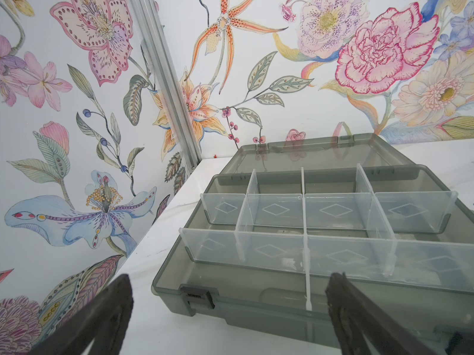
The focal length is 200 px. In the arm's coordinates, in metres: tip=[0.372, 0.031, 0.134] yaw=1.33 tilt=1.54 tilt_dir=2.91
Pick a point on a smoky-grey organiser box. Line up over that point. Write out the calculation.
Smoky-grey organiser box: at (256, 304)
Where the gripper would land: below the image
Error right in the image: about 0.006 m
Error up in the image: about 0.038 m
Image right, in the arm's axes = (cos(yaw), sin(yaw)) = (cos(1.33), sin(1.33)) = (0.238, 0.971)
Image up, in the arm's axes = (-sin(yaw), cos(yaw)) = (-0.971, 0.238)
Move = error right * image right + error up * image up = 0.006 * (0.238, 0.971) + 0.038 * (-0.971, 0.238) = (-0.035, 0.015) m
Goal = tip + move = (0.372, 0.031) + (-0.035, 0.015) = (0.337, 0.046) m
Distance to move = sqrt((-0.035)^2 + 0.015^2) = 0.038 m
Lined up already (within 0.02 m)? 0.038 >= 0.02, so no
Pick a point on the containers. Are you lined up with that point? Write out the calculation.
Containers: at (275, 211)
Where the gripper would land: below the image
Error right in the image: about 0.045 m
Error up in the image: about 0.156 m
Image right, in the arm's axes = (cos(yaw), sin(yaw)) = (cos(1.33), sin(1.33)) = (0.238, 0.971)
Image up, in the arm's axes = (-sin(yaw), cos(yaw)) = (-0.971, 0.238)
Move = error right * image right + error up * image up = 0.045 * (0.238, 0.971) + 0.156 * (-0.971, 0.238) = (-0.141, 0.081) m
Goal = tip + move = (0.372, 0.031) + (-0.141, 0.081) = (0.231, 0.112) m
Distance to move = sqrt((-0.141)^2 + 0.081^2) = 0.163 m
Lined up (within 0.02 m)? 0.163 >= 0.02, so no
